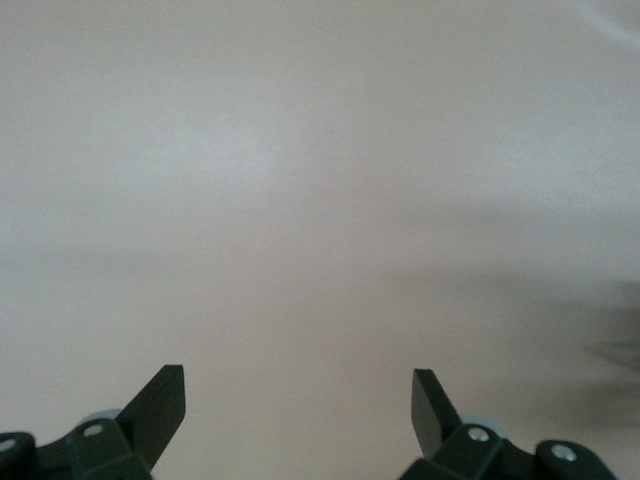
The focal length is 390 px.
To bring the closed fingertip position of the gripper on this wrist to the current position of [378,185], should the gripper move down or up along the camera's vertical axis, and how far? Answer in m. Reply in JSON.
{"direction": "up", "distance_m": 0.147}

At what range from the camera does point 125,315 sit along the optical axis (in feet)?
2.031

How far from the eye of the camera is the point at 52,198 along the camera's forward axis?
60.1cm

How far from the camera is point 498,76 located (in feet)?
1.733

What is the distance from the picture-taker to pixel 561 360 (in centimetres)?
57.5

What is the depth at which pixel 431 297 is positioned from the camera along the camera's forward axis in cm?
57.7

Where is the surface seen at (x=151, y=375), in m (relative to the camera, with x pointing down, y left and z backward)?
(0.215, 0.281, -0.630)

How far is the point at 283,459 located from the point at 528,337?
43.3 cm

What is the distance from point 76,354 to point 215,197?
0.357 m

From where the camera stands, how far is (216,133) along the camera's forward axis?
568 millimetres

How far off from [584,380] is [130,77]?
0.812 m

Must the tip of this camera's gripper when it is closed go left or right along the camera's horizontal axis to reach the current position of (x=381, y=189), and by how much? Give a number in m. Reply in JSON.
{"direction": "right", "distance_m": 0.095}

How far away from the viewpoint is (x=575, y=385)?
22.75 inches

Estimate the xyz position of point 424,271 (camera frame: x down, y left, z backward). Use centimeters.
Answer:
(4.0, -15.0, -57.3)

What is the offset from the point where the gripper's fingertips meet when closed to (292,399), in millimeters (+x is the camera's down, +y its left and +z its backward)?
(185, 39, -452)

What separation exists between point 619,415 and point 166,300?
0.714 m

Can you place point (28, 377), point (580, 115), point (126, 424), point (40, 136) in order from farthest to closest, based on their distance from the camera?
point (28, 377) > point (40, 136) > point (580, 115) > point (126, 424)

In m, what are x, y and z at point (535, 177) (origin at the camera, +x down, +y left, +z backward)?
(-0.094, -0.299, -0.543)

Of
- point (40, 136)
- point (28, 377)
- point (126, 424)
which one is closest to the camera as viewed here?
point (126, 424)

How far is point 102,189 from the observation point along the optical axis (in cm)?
59.3

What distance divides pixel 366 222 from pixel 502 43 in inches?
12.00

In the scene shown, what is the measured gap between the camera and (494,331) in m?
0.577

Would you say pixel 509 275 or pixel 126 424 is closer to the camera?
pixel 126 424

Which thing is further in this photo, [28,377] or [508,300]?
[28,377]

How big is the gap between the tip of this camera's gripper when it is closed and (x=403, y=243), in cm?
43.0

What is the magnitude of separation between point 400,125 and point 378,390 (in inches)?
15.78
